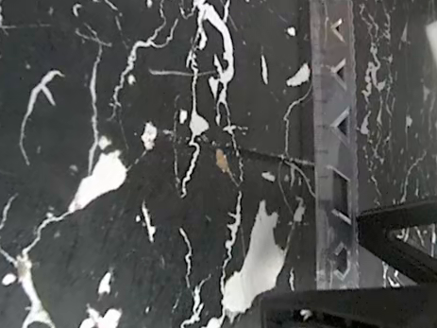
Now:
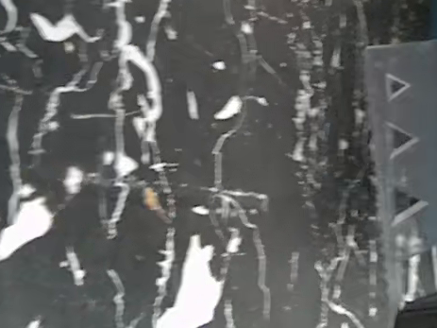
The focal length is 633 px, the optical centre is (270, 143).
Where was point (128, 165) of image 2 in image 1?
[201, 125]
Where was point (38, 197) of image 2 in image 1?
[115, 149]
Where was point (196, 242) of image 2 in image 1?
[263, 208]
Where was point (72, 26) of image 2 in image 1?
out of view
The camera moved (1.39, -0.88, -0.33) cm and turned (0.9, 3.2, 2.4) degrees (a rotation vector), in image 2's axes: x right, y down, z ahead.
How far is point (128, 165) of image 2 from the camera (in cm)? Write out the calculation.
Same point in image 1: (201, 125)
Lens distortion: small
Corrected for the turn = (201, 125) rotated by (-0.9, -3.2, -2.4) degrees = (165, 139)
Disparity in x = 165 - 128 = 37 px
Pixels from centre = 165 - 270 = -105 px
Depth = (focal length · move right - pixels from centre · move ahead) / disparity = (633 · 1.39 - (-105) · (-0.33)) / 37 = (879.87 - 34.65) / 37 = 845.22 / 37 = 22.8 cm
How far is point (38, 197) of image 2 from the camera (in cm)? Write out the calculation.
Same point in image 1: (115, 149)
Lens distortion: small
Corrected for the turn = (115, 149) rotated by (-0.9, -3.2, -2.4) degrees = (78, 166)
Disparity in x = 78 - 38 = 40 px
Pixels from centre = 78 - 270 = -192 px
Depth = (focal length · move right - pixels from centre · move ahead) / disparity = (633 · 1.39 - (-192) · (-0.33)) / 40 = (879.87 - 63.36) / 40 = 816.51 / 40 = 20.4 cm
